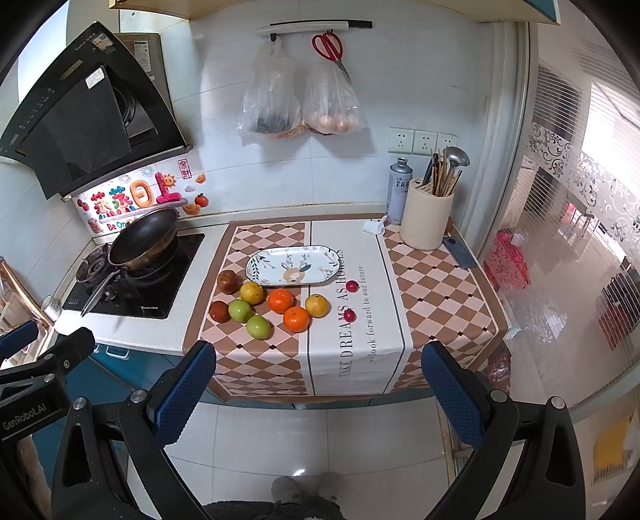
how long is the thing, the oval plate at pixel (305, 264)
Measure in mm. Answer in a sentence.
Physically, the oval plate at pixel (305, 264) is about 281 mm in length.
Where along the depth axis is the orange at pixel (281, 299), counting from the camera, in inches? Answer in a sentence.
The range from the camera to the orange at pixel (281, 299) is 23.8 in.
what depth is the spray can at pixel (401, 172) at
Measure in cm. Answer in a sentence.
The estimated depth of the spray can at pixel (401, 172) from the camera is 73.5 cm.
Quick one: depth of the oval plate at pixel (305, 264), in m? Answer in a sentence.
The oval plate at pixel (305, 264) sits 0.742 m from the camera.
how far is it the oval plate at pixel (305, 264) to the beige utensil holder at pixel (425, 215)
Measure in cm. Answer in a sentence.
The 3D distance between the oval plate at pixel (305, 264) and the beige utensil holder at pixel (425, 215) comes to 39.5 cm.
